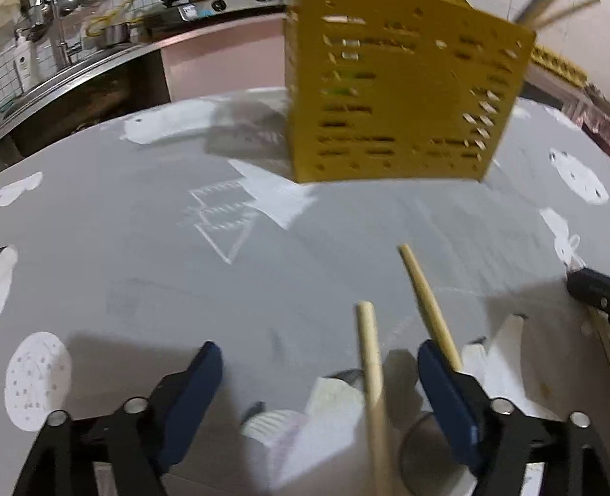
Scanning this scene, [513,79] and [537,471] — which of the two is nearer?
[537,471]

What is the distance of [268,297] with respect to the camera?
137 millimetres

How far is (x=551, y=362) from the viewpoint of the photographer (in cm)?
11.0

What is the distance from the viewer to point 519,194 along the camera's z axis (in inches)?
7.69

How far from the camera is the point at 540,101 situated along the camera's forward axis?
2.586ft

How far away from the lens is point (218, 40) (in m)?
0.81

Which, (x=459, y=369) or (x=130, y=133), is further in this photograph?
(x=130, y=133)

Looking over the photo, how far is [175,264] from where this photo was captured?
14.7 cm

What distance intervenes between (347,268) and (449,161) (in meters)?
0.12

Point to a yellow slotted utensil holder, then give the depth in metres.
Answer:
[403,98], 0.152 metres

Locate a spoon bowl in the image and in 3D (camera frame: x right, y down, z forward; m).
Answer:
[425,454], at (0.046, 0.080, 0.091)

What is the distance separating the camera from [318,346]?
123mm

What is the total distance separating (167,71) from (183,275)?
35.04 inches

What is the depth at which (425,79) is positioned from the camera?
0.14 meters

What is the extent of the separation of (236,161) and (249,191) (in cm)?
3.6

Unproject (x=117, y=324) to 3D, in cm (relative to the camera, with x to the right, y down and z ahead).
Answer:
(-9.2, 3.6, 12.5)

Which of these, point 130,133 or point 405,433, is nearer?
point 405,433

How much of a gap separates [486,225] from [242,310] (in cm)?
15.7

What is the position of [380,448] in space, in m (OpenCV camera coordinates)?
(0.028, 0.076, 0.095)
